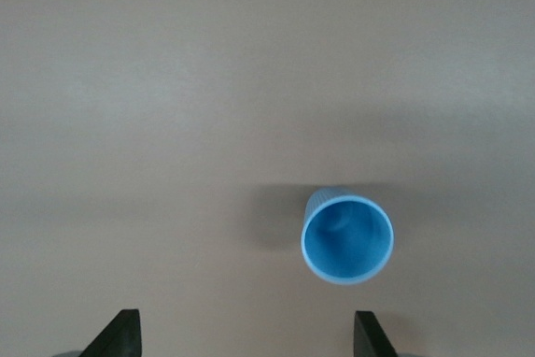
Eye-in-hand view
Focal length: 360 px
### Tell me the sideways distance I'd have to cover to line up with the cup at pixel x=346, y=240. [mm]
right by 94 mm

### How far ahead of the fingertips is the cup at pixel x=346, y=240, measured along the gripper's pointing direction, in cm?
23.5 cm

